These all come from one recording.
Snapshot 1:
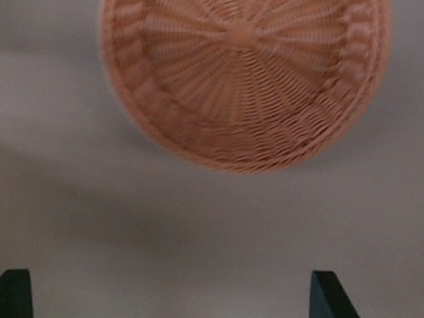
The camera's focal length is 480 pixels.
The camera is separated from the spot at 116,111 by 0.57 meters.
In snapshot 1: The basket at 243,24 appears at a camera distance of 0.51 meters.
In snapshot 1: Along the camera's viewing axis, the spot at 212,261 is 0.64 meters out.
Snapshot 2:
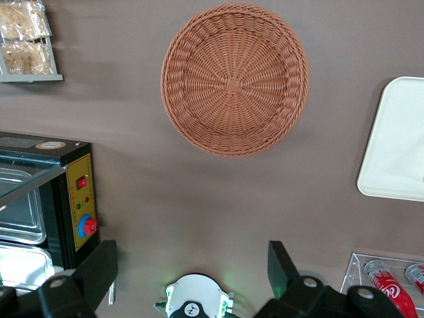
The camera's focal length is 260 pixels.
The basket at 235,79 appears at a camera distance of 0.54 meters.
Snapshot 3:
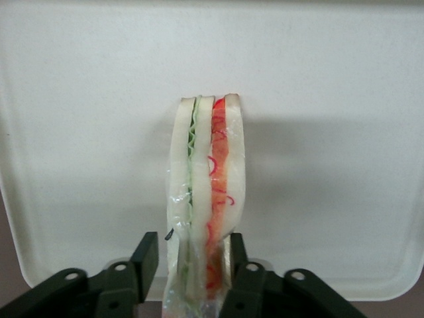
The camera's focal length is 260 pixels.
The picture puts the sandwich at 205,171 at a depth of 0.16 meters.
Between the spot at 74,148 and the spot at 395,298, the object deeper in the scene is the spot at 395,298.
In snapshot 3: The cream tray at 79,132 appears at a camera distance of 0.21 meters.
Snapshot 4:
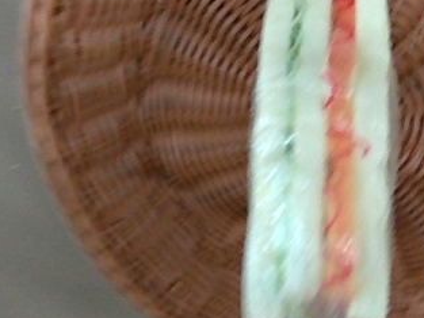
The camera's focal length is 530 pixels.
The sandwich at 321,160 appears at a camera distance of 0.18 meters.
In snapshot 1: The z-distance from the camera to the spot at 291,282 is 0.64 meters.
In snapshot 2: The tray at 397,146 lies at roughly 0.56 meters from the camera.
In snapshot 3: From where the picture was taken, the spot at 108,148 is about 0.21 meters away.
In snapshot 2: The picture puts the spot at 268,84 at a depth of 0.54 meters.
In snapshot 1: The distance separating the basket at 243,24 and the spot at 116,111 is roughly 0.19 meters.
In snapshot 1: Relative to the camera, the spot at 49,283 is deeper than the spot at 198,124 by 0.13 meters.
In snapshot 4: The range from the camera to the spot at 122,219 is 0.29 meters.
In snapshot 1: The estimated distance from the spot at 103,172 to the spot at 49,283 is 0.20 meters.
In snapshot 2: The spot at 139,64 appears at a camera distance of 0.57 meters.
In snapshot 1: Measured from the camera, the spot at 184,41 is 0.52 meters away.
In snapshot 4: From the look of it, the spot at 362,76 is 0.18 meters from the camera.
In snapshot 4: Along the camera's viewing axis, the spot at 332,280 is 0.17 meters out.
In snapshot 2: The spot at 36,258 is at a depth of 0.65 meters.
